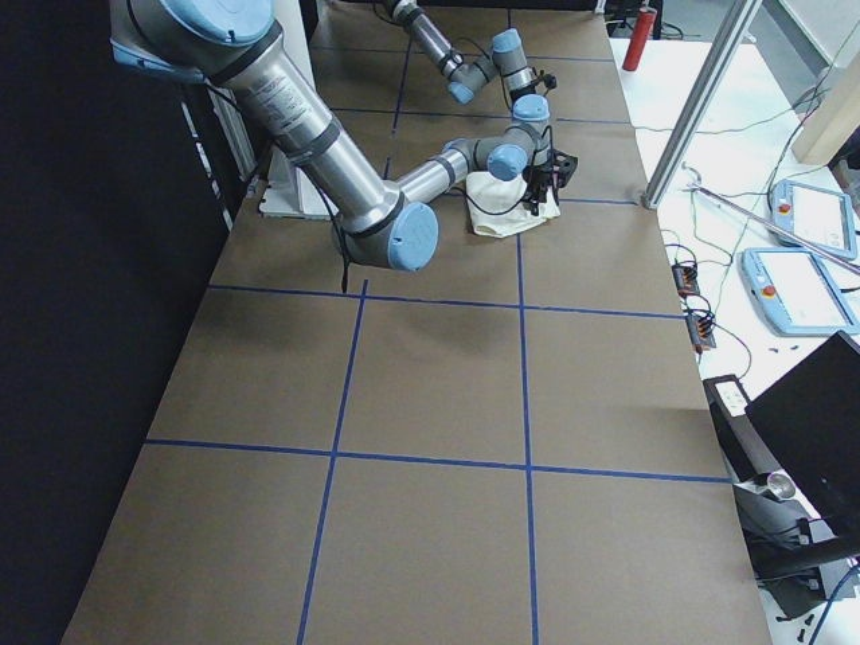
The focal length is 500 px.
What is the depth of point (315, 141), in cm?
68.9
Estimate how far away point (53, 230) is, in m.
0.799
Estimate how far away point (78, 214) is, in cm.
85.2
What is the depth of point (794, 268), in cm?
142.3
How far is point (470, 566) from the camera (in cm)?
90.1
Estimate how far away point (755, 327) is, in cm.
132.7
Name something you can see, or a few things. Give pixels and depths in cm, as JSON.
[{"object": "red water bottle", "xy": [640, 36], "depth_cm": 195.0}, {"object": "aluminium frame post", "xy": [738, 23], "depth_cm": 101.9}, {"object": "black power adapter box", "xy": [747, 454], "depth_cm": 106.7}, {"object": "metal reach stick", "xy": [763, 219], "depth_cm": 153.0}, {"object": "black laptop computer", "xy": [808, 421], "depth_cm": 87.6}]
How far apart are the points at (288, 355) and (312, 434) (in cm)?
20.9
